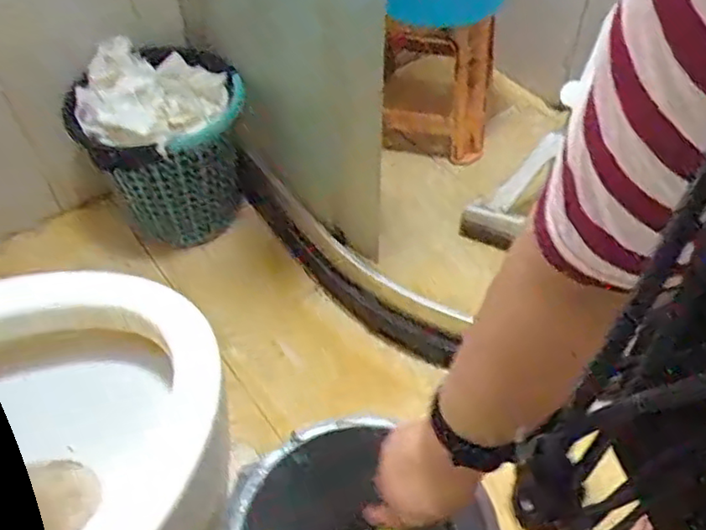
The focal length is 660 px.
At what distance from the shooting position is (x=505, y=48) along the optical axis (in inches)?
55.16

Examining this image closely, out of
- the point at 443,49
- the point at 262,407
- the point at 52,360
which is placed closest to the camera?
the point at 52,360

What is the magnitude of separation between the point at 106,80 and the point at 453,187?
760 millimetres

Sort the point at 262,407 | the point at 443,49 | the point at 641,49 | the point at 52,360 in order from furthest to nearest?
the point at 443,49 → the point at 262,407 → the point at 52,360 → the point at 641,49

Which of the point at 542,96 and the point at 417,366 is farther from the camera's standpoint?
the point at 542,96

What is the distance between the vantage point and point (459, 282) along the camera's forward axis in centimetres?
158.9

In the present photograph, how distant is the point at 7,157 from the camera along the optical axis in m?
1.315

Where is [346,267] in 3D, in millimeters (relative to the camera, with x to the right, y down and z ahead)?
(-11, 4, 1157)

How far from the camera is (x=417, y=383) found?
1.093 meters

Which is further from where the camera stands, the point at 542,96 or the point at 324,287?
the point at 542,96

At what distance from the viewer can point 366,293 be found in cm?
114.9

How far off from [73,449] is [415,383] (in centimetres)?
54.7

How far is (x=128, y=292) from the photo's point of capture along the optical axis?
68.5 centimetres

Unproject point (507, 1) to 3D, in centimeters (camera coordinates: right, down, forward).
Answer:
(30.8, -52.4, 131.1)

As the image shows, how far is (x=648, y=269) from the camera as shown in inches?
12.37

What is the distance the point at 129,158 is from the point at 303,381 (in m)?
0.476

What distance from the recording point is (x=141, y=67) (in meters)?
1.169

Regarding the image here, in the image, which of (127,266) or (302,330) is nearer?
(302,330)

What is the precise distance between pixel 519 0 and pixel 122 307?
41.38 inches

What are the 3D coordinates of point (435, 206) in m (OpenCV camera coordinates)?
(0.186, -0.131, 1.482)

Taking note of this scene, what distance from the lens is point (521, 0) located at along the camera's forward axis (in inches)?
53.06

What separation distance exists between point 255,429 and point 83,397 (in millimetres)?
356

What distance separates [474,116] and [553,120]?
359mm
